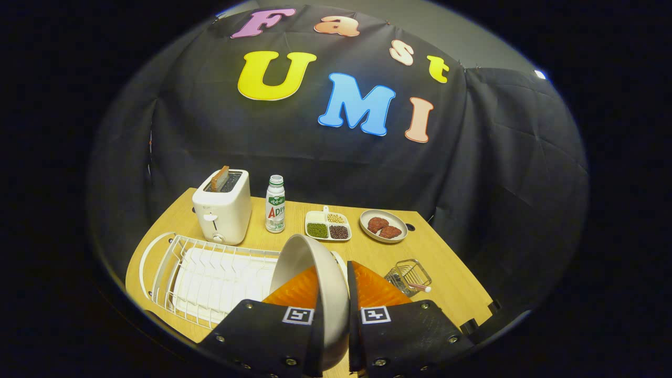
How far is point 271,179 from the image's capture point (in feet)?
1.391

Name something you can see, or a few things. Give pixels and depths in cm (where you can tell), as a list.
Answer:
- wooden table [446, 262]: 47.1 cm
- white toaster [222, 205]: 31.7 cm
- pale grey plate [306, 262]
- small bottle [275, 205]: 43.9 cm
- small wire basket [408, 275]
- white wire dish rack [210, 279]

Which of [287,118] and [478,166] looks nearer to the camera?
[287,118]

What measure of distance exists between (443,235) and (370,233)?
687mm

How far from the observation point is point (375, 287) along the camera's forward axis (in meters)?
0.095

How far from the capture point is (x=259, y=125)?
60.4 cm

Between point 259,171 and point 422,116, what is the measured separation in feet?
3.069

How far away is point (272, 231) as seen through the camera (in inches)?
19.01

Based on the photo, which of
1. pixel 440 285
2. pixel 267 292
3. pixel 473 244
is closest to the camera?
pixel 267 292

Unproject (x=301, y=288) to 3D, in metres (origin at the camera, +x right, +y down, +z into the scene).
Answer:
(-0.025, 0.069, 0.094)

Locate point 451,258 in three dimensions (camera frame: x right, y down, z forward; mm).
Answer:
(404, 261, 488)

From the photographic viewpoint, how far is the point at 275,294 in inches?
3.30

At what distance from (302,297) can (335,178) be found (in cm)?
76.7

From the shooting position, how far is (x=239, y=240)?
0.385 metres

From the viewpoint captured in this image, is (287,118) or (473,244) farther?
(473,244)

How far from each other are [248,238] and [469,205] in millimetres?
1104

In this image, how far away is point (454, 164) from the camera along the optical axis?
914 mm

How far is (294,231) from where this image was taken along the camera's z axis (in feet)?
1.717
